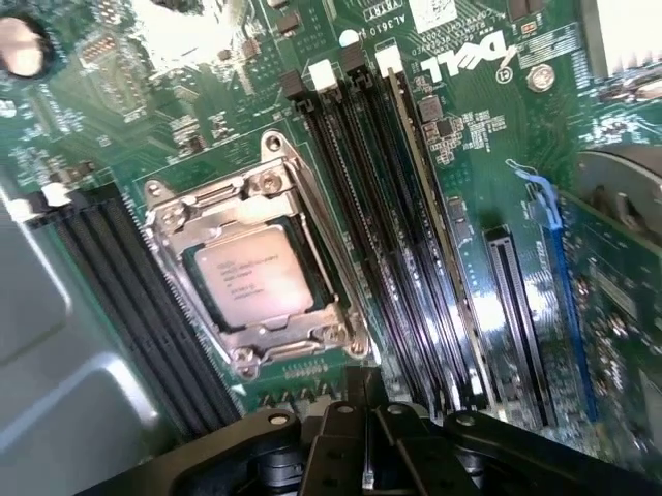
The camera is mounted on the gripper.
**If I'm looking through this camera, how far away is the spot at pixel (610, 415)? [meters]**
It's 0.144 meters away.

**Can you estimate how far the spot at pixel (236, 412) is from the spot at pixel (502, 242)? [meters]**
Roughly 0.154 meters in a straight line.

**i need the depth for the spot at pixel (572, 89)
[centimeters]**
Estimated at 13.1 centimeters.

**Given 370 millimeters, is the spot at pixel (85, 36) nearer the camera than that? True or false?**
true

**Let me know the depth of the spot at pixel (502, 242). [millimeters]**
Roughly 143 millimeters.

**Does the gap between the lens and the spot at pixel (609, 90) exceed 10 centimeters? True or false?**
true

